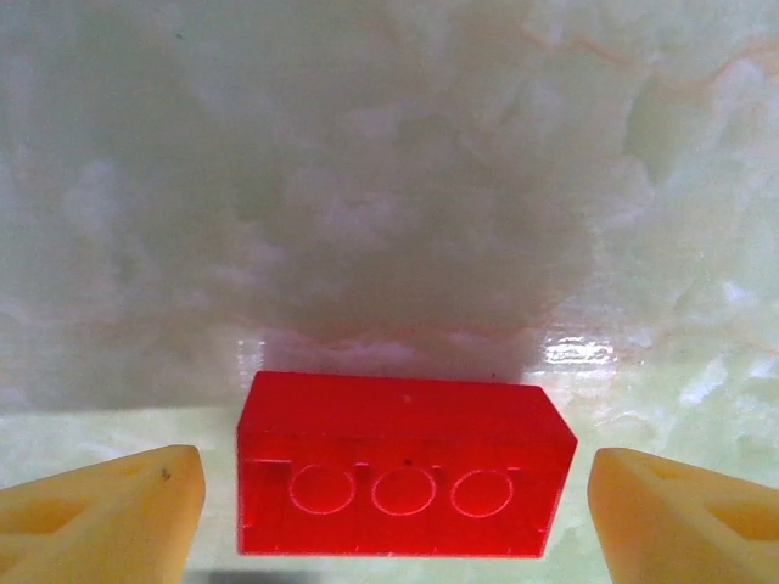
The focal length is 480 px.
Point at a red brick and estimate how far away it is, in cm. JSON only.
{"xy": [402, 426], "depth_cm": 9.2}
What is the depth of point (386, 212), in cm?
9.7
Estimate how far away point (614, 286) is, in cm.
10.7
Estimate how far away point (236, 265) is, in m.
0.10
